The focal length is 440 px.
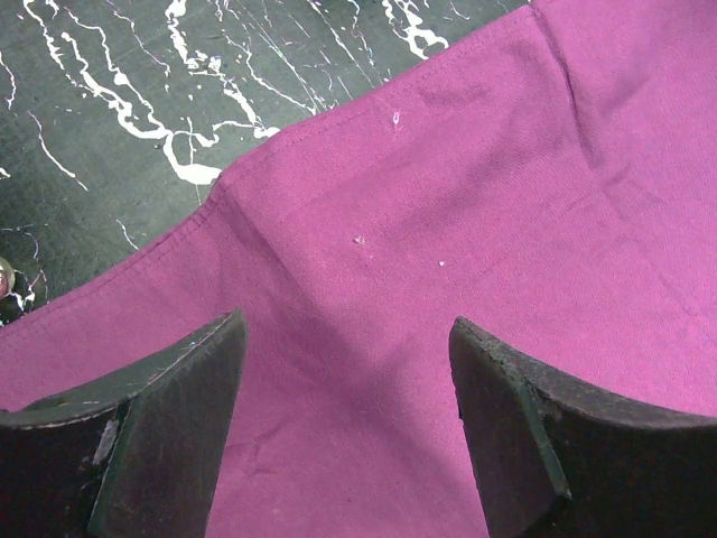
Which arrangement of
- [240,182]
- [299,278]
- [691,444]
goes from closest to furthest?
[691,444] → [240,182] → [299,278]

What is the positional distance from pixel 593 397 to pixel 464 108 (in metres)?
0.19

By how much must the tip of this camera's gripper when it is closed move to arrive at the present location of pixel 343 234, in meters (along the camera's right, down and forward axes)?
(-0.002, -0.038, 0.074)

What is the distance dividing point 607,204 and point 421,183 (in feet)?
0.39

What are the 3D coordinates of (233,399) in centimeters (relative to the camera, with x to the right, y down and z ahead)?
(-3.7, 4.1, 13.9)

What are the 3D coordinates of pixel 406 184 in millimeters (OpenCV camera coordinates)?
(29, -46, 233)

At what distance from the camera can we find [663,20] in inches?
11.00

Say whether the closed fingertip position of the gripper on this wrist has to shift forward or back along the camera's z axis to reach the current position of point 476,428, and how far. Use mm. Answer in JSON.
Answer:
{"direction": "back", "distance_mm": 31}

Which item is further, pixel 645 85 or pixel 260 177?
pixel 645 85

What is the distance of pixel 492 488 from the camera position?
105mm

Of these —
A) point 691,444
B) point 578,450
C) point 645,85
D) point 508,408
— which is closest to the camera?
point 691,444

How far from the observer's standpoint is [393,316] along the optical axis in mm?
233

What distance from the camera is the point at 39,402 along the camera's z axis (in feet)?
0.25

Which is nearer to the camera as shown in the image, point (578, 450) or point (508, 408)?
point (578, 450)

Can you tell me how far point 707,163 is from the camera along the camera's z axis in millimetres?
286

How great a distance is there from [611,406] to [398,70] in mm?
260

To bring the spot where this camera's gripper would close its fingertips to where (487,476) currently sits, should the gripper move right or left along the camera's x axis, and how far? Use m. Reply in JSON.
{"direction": "right", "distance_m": 0.036}

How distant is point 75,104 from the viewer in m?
0.24

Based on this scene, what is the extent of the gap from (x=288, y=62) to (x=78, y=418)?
9.98 inches

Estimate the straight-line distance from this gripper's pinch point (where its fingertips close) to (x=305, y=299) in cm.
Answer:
8.7

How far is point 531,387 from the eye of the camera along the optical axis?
8.6cm

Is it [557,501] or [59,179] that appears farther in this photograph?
[59,179]

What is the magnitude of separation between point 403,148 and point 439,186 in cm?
2.9

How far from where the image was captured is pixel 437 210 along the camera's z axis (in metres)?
0.24

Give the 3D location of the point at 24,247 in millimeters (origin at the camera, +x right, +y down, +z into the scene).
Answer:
(-169, -13, 225)

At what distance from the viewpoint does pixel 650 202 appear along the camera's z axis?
10.60 inches

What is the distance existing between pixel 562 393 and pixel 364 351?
0.16 m
